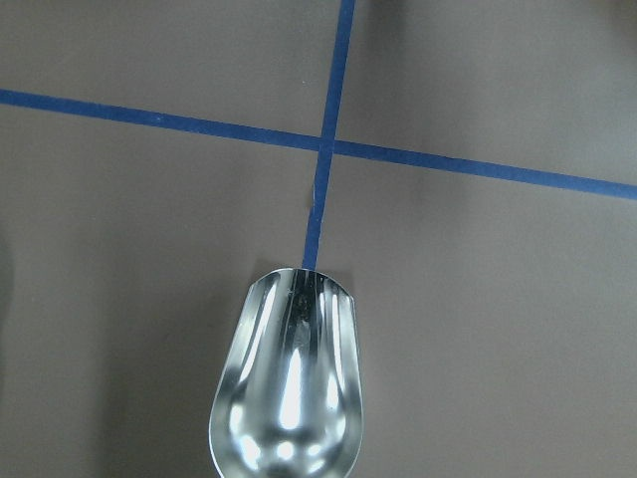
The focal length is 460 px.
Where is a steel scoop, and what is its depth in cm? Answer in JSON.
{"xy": [286, 388], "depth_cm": 30.2}
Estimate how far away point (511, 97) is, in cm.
33.3
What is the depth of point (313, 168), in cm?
32.7
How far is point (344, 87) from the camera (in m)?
0.327
